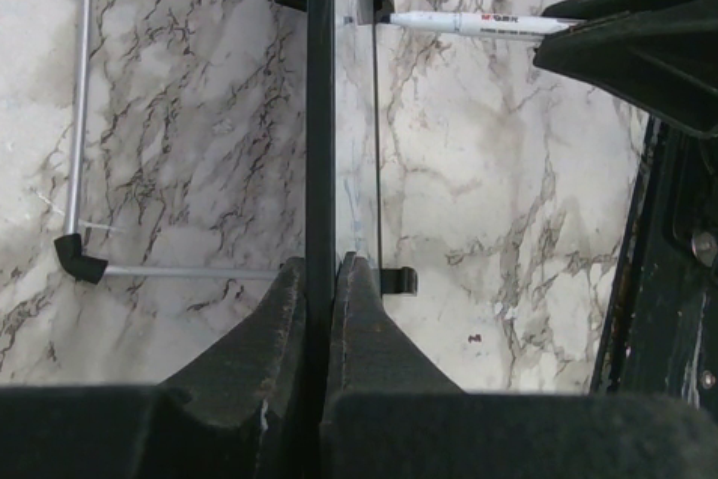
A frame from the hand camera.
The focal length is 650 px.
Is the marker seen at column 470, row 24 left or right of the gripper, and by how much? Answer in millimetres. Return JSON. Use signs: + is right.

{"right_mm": 55}

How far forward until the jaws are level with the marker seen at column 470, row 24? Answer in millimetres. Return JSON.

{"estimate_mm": 144}

